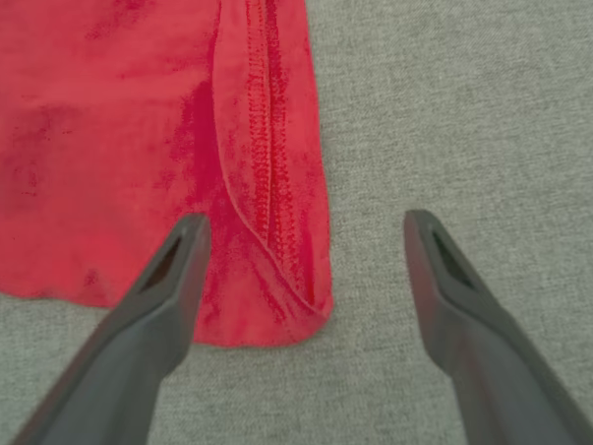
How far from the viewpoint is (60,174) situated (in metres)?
0.156

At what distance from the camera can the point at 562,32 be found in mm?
167

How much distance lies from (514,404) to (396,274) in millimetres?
82

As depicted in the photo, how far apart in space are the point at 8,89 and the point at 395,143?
0.429ft

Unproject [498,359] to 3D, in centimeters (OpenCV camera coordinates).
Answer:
(3.0, 2.0, 7.4)

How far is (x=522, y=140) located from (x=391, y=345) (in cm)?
7.8

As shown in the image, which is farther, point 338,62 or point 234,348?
point 338,62

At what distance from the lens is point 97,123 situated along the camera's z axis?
0.511 ft

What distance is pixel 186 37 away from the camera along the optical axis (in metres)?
0.174

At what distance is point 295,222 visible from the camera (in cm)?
15.3

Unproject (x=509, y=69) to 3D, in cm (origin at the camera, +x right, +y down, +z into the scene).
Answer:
(7.4, -5.3, 16.4)

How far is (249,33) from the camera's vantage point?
0.169 m

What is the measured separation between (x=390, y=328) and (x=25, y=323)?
11.9 cm

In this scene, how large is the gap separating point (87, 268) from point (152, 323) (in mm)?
85

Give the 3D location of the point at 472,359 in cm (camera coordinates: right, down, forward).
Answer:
(2.7, 2.1, 7.7)

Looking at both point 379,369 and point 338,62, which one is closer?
point 379,369

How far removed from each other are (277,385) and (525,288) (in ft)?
0.256

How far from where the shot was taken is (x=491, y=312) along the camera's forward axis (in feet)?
0.267

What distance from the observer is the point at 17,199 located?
0.522 feet

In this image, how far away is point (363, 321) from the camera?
0.149 m

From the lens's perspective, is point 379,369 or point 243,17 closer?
point 379,369
